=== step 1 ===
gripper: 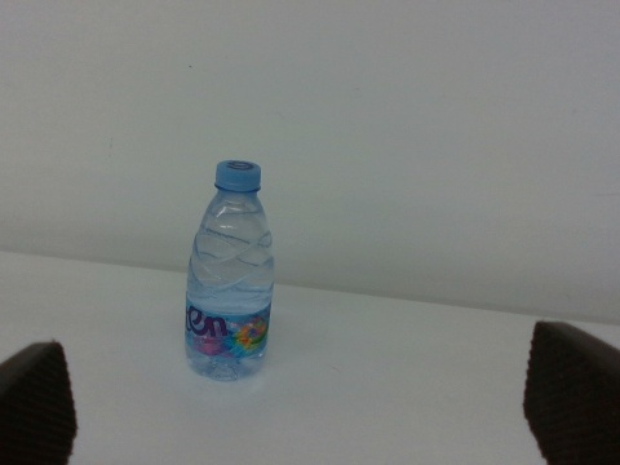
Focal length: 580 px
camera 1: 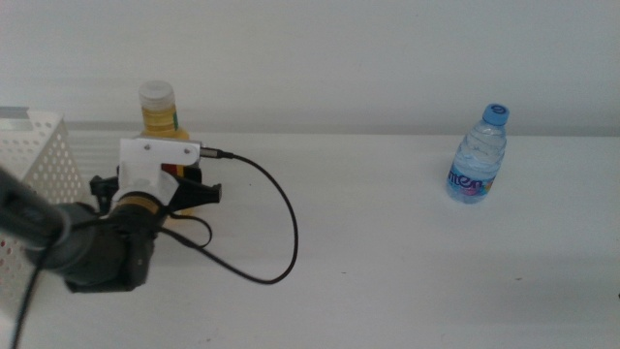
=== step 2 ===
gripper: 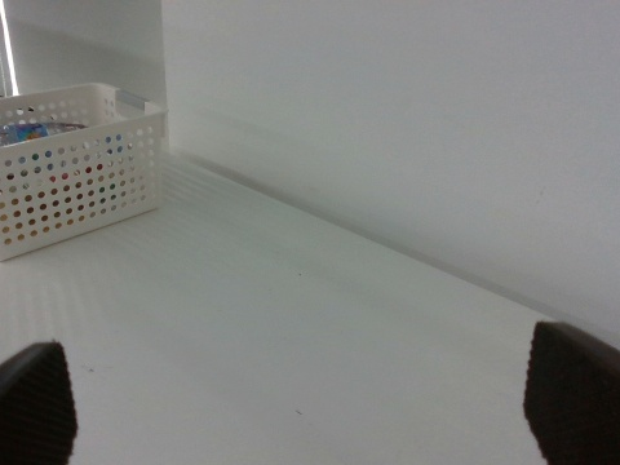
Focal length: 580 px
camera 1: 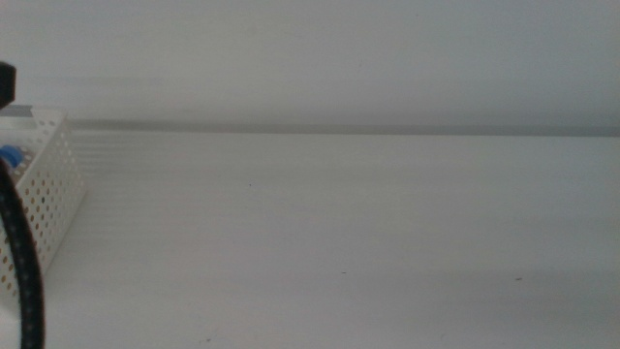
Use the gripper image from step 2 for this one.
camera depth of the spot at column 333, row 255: 75.0 cm.
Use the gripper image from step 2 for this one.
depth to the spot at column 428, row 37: 69.1 cm.
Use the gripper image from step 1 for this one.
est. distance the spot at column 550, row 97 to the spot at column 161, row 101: 39.0 cm.
